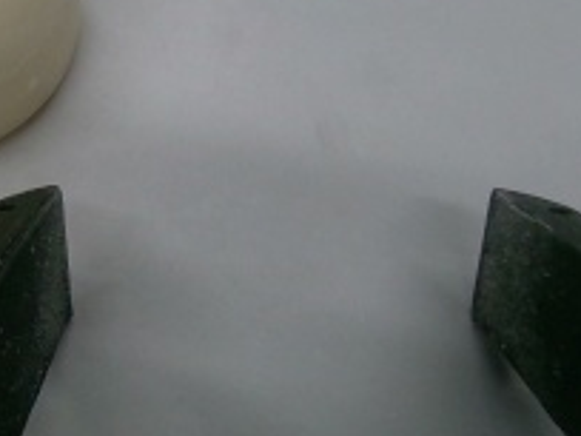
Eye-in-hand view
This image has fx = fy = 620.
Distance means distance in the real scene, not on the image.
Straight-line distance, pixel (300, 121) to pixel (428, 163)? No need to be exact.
3 centimetres
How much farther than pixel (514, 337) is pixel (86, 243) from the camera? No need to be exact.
2 centimetres
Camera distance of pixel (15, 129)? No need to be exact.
12 centimetres
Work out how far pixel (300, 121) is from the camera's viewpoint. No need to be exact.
13 centimetres
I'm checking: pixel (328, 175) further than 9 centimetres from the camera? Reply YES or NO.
YES
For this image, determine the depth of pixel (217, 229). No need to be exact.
11 centimetres
